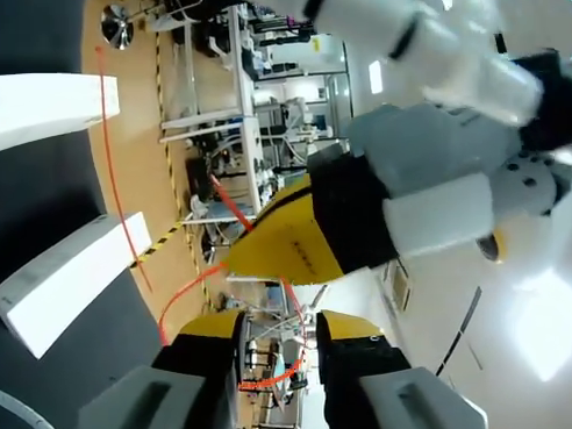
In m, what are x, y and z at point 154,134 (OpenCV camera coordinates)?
(-1.022, -0.616, 1.633)

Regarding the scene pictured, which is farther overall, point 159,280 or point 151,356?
point 159,280

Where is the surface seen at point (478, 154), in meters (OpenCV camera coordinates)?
(0.066, -0.020, 0.063)

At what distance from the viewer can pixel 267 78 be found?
5034mm

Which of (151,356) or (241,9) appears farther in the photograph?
(241,9)

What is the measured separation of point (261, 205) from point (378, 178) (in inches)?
71.89

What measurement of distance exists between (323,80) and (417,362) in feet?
19.331

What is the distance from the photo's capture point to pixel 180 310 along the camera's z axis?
6.022 feet

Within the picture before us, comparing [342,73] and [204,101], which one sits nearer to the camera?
[204,101]

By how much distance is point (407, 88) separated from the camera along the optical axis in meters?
2.786

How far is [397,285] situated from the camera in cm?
381.4

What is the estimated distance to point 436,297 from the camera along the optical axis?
242.1 cm

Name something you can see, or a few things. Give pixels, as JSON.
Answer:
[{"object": "red tape", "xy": [276, 379]}]

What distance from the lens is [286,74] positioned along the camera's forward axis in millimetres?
4979

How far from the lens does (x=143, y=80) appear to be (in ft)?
4.663

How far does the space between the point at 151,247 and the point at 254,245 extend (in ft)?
5.828

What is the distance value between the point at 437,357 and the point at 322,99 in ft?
17.854

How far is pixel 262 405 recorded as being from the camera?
11.586 feet
